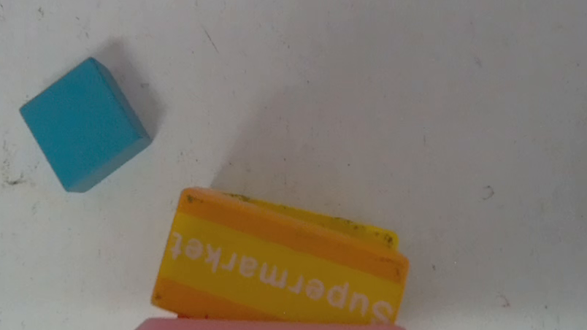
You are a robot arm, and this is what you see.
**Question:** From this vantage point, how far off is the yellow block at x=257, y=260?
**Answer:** approximately 116 mm

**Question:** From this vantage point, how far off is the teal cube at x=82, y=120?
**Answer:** approximately 153 mm

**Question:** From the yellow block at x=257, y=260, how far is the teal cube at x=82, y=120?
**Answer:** approximately 73 mm

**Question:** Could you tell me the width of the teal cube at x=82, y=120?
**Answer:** approximately 30 mm

